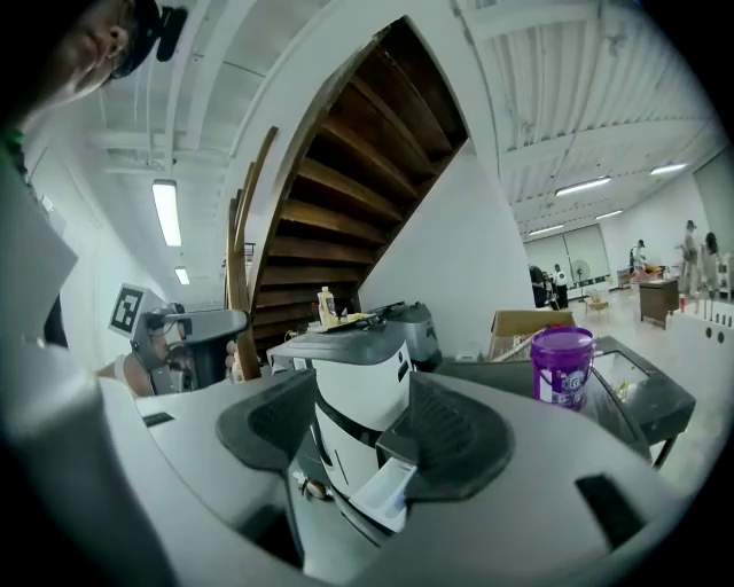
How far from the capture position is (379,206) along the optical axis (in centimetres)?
136.1

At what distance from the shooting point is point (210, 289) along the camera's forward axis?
13.674ft

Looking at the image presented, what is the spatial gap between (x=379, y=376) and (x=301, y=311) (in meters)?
1.50

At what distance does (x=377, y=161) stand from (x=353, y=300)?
1617 millimetres

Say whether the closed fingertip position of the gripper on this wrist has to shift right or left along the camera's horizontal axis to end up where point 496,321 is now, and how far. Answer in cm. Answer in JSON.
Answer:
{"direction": "right", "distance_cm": 90.7}

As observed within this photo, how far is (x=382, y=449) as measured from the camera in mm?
330

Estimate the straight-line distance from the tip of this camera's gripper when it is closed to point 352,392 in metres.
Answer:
0.59

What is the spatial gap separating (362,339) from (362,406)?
25.8cm

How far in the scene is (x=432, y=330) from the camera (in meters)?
1.42

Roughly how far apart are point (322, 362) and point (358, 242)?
133.6 centimetres

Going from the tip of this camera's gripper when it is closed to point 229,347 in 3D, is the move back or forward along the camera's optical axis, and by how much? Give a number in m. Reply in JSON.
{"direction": "forward", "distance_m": 0.080}

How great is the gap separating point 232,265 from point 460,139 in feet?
8.01

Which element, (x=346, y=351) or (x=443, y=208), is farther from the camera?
(x=443, y=208)

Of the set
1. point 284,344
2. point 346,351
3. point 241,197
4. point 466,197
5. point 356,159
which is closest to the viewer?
point 346,351

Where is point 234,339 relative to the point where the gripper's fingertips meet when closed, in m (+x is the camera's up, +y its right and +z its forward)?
(-0.014, -0.164, 0.084)

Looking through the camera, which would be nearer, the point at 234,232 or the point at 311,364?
the point at 311,364

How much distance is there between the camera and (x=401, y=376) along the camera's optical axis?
2.359ft

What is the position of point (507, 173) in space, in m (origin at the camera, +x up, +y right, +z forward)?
(1.538, 1.895, 1.665)

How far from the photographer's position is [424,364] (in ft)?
3.98

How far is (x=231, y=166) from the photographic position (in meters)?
1.00

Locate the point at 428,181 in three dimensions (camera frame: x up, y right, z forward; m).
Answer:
(1.070, 0.628, 1.512)

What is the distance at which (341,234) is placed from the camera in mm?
1468

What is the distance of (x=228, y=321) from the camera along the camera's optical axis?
0.588ft

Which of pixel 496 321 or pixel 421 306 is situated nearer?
pixel 496 321

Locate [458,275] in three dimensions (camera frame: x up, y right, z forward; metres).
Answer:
(0.124, 0.869, 1.505)

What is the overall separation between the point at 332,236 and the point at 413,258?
844mm

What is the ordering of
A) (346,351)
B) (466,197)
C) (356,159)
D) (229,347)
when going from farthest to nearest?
(466,197) > (356,159) > (346,351) > (229,347)
